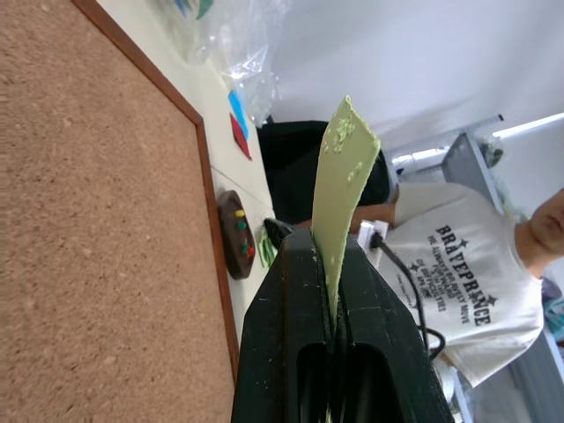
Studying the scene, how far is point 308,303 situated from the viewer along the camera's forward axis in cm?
6.5

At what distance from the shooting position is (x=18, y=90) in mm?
145

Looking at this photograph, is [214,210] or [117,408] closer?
[117,408]

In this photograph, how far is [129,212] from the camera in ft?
0.66

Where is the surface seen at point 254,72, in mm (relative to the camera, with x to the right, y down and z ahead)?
(-40, -214, 525)

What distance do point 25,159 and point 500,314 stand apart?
3.467 feet

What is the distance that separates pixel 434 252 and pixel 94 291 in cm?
91.7

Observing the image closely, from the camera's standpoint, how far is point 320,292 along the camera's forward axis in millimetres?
68

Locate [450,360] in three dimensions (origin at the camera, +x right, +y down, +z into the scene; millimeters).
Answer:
(463, 402, 937)

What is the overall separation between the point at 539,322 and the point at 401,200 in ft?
1.57

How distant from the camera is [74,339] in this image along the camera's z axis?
142 millimetres

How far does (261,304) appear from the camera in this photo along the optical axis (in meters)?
0.07

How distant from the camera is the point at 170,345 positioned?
0.684 ft

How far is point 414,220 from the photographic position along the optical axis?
0.97m

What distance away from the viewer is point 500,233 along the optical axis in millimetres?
938

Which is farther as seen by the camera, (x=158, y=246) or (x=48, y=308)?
(x=158, y=246)

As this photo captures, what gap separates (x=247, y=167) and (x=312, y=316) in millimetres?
507

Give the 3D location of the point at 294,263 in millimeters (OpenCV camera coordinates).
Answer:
(3, 11, 74)

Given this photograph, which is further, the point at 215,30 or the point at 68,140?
the point at 215,30

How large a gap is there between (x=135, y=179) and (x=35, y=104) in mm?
72

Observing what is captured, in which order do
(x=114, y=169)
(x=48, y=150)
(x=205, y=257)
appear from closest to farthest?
(x=48, y=150)
(x=114, y=169)
(x=205, y=257)

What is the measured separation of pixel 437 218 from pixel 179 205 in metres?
0.86

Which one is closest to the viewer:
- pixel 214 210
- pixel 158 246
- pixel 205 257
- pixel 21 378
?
pixel 21 378
